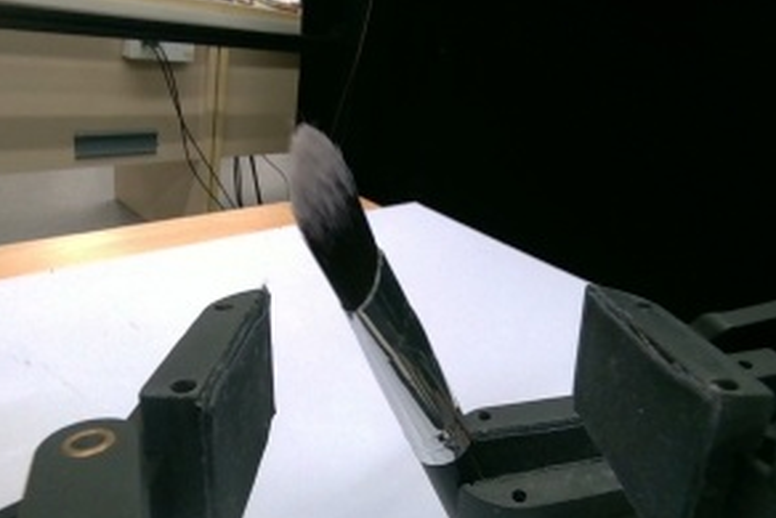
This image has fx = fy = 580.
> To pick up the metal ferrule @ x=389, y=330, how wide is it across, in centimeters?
1.0 centimeters
